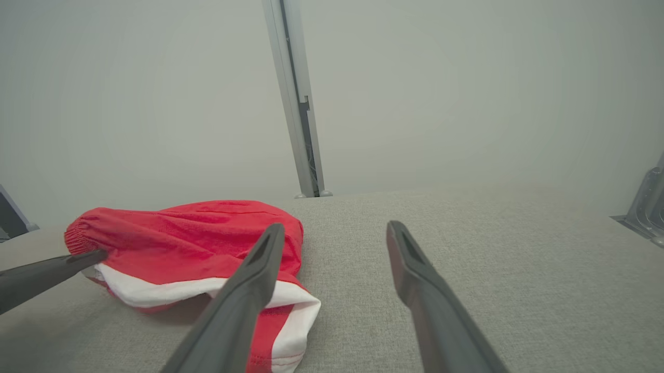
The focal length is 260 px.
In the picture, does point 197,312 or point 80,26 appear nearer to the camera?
point 197,312

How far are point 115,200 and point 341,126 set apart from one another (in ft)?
2.319

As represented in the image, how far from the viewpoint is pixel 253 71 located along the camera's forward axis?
1.938 ft

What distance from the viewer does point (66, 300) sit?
26.2cm

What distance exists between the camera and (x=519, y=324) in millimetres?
183

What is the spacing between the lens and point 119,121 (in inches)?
25.37

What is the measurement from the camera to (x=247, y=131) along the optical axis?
2.142 feet

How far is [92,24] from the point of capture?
543 millimetres

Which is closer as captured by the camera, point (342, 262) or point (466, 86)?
point (342, 262)

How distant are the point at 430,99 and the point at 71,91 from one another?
89.1 cm

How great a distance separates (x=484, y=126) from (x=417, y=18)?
29.5cm

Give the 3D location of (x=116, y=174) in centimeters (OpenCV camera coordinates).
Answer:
(-61.5, -9.4, 71.3)

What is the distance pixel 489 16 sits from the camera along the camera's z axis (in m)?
0.523

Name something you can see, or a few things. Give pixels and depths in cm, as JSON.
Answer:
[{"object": "garment", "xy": [181, 243], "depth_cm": 23.5}]

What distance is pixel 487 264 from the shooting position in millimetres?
241

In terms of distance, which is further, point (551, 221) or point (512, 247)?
point (551, 221)

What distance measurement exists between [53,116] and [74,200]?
25.5cm

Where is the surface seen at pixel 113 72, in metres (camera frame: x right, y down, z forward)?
(-0.524, -0.323, 0.591)
